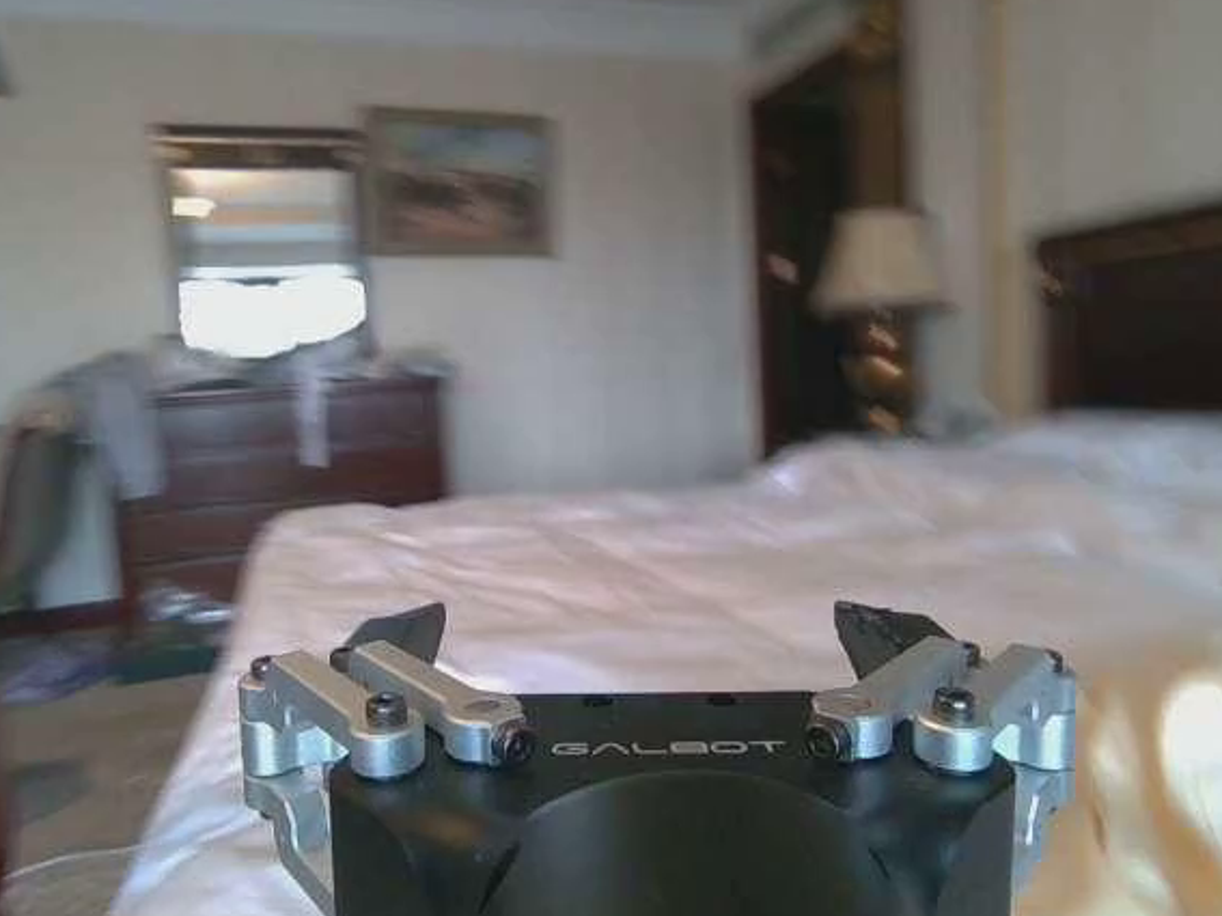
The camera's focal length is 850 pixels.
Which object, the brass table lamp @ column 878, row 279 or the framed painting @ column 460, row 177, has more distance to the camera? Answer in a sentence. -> Of the brass table lamp @ column 878, row 279 and the framed painting @ column 460, row 177, the camera is farther from the framed painting.
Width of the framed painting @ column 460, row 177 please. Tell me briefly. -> The width of the framed painting @ column 460, row 177 is 0.765m.
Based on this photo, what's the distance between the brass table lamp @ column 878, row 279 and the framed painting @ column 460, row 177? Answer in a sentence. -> Measured in 3D, the distance from the brass table lamp @ column 878, row 279 to the framed painting @ column 460, row 177 is 1.866m.
